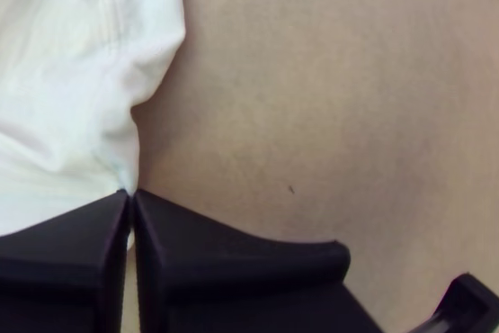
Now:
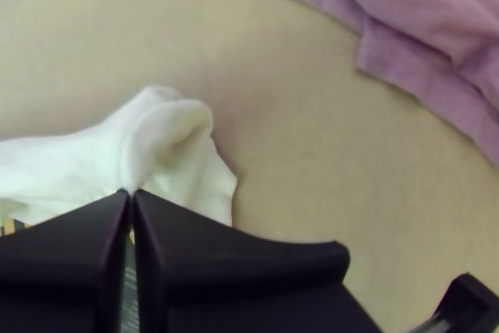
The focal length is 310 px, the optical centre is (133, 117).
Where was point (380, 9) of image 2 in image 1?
out of view
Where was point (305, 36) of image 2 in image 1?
out of view
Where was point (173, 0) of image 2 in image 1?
out of view
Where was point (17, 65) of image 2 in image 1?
out of view
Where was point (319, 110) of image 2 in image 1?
out of view
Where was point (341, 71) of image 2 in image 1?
out of view
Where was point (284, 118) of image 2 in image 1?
out of view
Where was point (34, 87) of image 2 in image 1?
out of view
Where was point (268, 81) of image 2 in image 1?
out of view
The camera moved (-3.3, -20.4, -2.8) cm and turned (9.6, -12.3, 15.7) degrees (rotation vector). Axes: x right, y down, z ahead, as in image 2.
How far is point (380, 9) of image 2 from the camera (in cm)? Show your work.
Same point in image 1: out of view, so can't triangulate
Estimated depth ≈ 14.0 cm
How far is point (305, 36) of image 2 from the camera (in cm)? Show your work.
Same point in image 1: out of view, so can't triangulate
Estimated depth ≈ 18.6 cm
